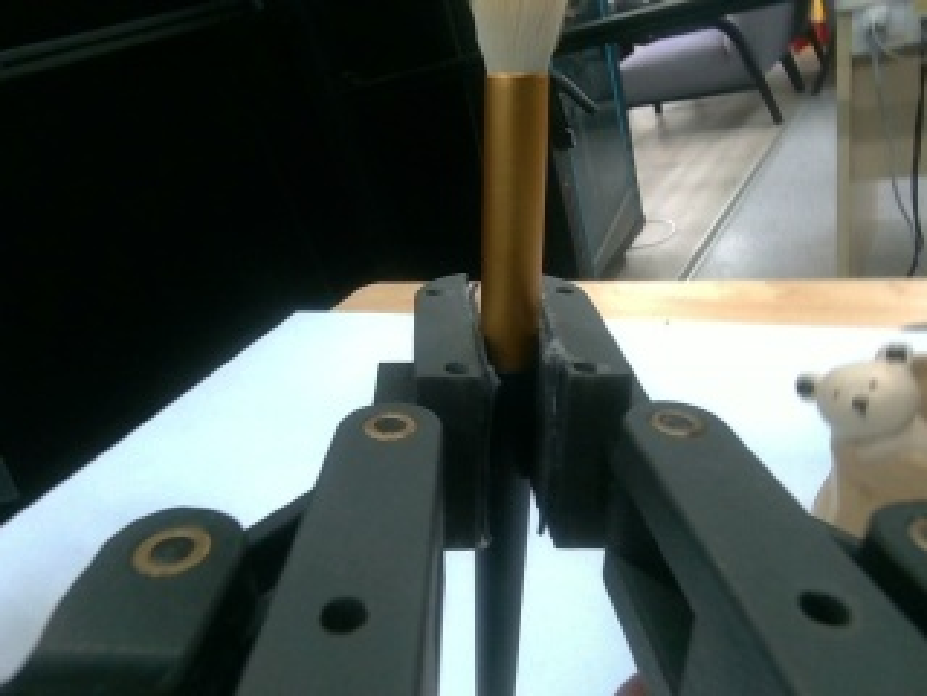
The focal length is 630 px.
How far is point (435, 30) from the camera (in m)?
1.323
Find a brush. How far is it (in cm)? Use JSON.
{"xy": [514, 94], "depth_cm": 8.6}
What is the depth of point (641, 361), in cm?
41.5
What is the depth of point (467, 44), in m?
1.333
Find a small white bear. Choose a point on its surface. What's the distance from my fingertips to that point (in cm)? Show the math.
Where the fingertips would meet: at (500, 384), depth ≈ 11.2 cm
Small white bear: at (867, 395), depth ≈ 19.2 cm
Ahead = object depth - fingertip depth = 19.2 - 11.2 = 8.0 cm
Right of the fingertips ≈ 11.9 cm
Down from the fingertips ≈ 0.8 cm
Total distance = sqrt(ahead^2 + right^2 + down^2) = sqrt(8.0^2 + 11.9^2 + 0.8^2) = 14.4 cm
